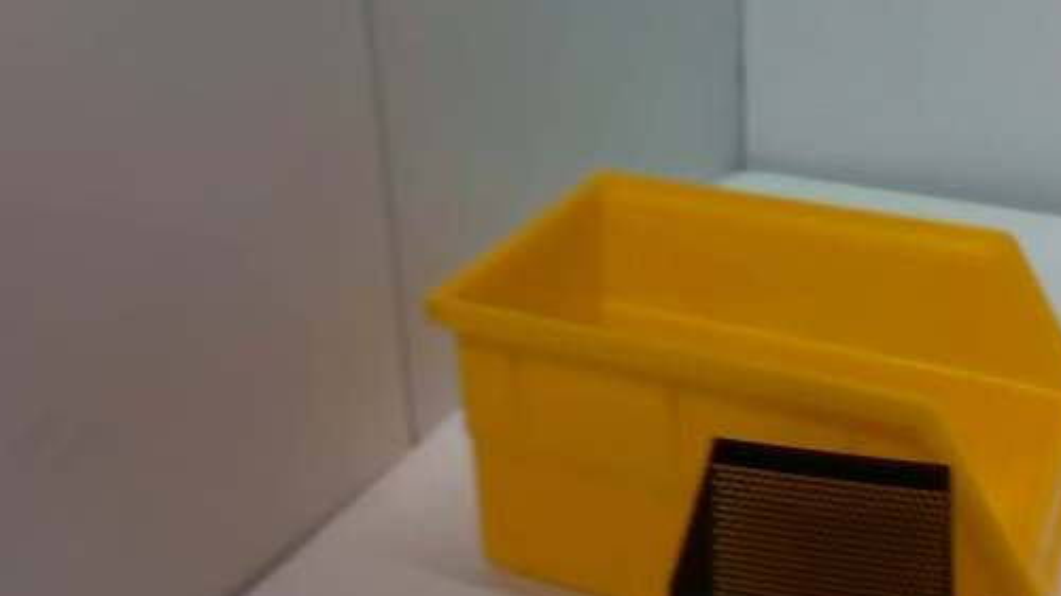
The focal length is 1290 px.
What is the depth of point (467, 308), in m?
0.450
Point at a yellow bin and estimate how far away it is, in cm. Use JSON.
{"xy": [764, 414], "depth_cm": 41.8}
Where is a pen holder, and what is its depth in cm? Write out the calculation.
Pixel: (828, 541)
Endpoints: (686, 532), (951, 532)
Size in pixels = 951 - 686 = 265 px
Physical size ≈ 7.9 cm
Distance = focal length * physical size / size in pixels = 1290 * 7.9 / 265 = 38.5 cm
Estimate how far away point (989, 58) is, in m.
0.856
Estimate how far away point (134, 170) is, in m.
0.426
